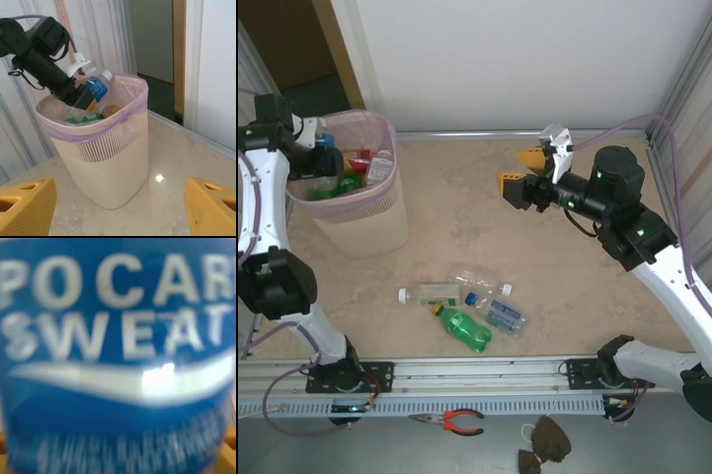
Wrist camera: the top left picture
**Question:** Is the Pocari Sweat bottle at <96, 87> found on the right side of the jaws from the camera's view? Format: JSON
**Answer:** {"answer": false}

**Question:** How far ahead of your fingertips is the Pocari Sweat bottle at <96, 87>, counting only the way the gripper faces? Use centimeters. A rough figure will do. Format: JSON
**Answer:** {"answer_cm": 42}

